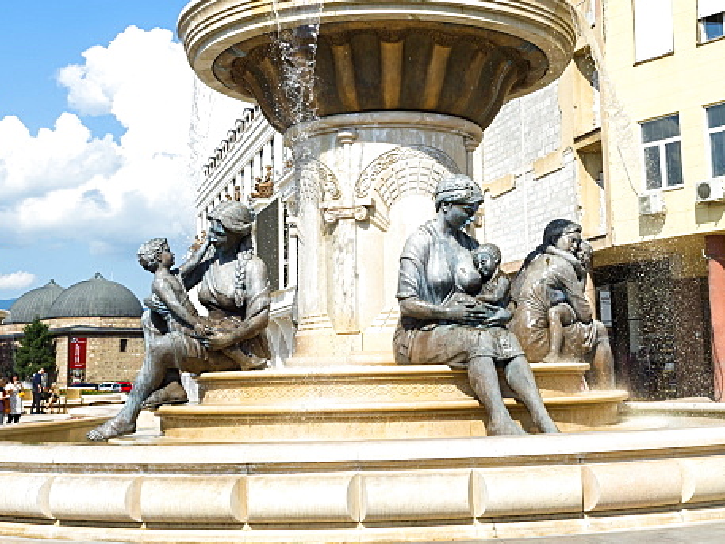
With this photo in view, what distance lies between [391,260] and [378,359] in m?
1.30

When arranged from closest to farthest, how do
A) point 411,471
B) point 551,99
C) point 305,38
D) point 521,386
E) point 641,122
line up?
point 411,471, point 521,386, point 305,38, point 641,122, point 551,99

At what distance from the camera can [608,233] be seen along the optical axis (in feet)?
94.5

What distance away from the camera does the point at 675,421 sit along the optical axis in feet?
36.7

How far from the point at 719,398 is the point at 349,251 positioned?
18.0 metres

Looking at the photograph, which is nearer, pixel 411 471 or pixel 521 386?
pixel 411 471

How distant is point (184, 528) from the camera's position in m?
6.59

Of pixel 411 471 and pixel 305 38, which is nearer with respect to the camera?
pixel 411 471

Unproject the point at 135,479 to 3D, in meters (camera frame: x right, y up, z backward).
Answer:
(-1.35, -1.23, -6.63)

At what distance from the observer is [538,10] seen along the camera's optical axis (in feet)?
34.2

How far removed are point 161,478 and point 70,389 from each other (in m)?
34.8

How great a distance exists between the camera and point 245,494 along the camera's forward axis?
6.44 m

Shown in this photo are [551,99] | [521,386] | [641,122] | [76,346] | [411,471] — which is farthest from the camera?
[76,346]

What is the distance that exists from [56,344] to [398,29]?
7417cm

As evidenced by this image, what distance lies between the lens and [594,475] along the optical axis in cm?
641

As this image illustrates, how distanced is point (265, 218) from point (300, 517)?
31560mm

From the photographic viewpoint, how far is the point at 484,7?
1006 cm

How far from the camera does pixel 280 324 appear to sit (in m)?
11.9

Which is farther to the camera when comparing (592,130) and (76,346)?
(76,346)

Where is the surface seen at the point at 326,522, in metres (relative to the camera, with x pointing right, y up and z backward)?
(-0.20, -1.45, -6.40)

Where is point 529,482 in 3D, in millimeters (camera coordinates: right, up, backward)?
(974, -1221, -6317)

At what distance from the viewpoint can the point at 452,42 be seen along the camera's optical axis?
1044cm

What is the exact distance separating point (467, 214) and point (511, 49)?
9.34 feet
